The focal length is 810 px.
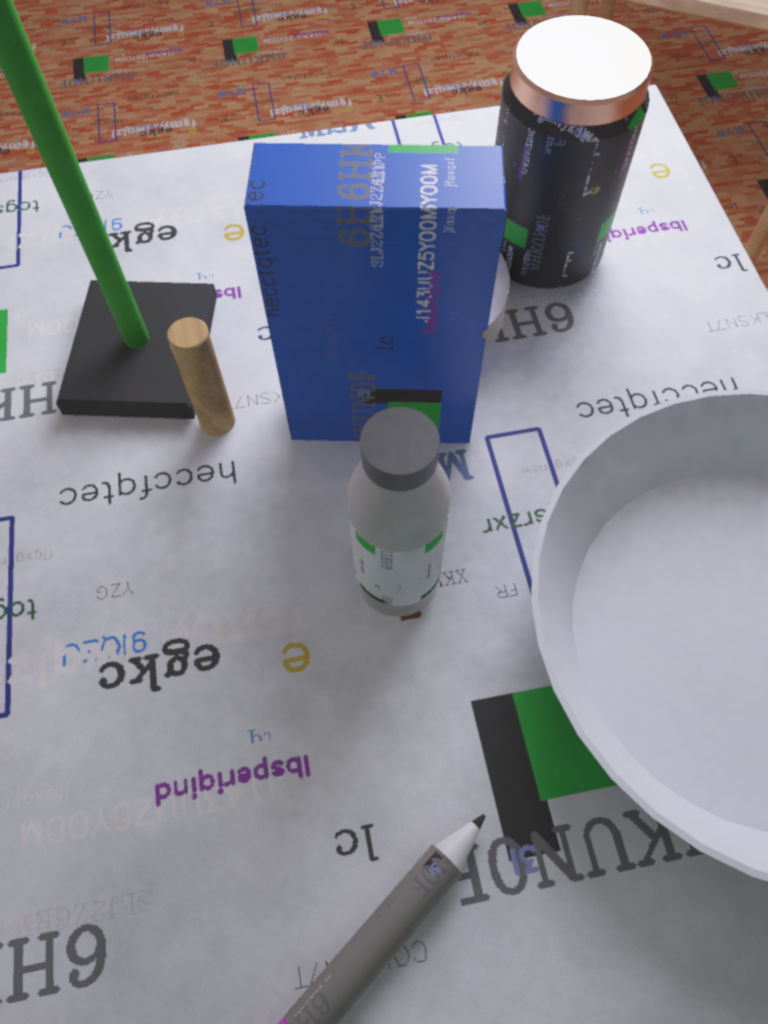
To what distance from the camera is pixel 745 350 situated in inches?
19.24

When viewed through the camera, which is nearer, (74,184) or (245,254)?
(74,184)

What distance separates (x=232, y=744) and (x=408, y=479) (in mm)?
168

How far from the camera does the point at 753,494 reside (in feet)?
1.44

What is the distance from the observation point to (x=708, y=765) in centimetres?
37.3

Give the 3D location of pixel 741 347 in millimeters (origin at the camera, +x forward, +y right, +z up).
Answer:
(490, 217, 100)

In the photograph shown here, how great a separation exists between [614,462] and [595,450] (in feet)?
0.06

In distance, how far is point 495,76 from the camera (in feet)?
5.65

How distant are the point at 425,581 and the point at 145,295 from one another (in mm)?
259

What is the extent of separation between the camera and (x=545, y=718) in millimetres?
388

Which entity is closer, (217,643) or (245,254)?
(217,643)

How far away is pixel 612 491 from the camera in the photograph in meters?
0.42

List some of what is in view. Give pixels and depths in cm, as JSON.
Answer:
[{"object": "bottle", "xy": [398, 512], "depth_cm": 32.0}, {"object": "jar", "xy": [568, 144], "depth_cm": 41.3}]

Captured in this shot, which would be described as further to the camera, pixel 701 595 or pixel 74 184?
pixel 701 595

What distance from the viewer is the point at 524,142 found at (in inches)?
16.74

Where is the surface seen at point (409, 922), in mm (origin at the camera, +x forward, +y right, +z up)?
(334, 11, -169)

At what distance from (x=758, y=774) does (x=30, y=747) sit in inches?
13.39

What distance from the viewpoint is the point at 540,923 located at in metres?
0.35
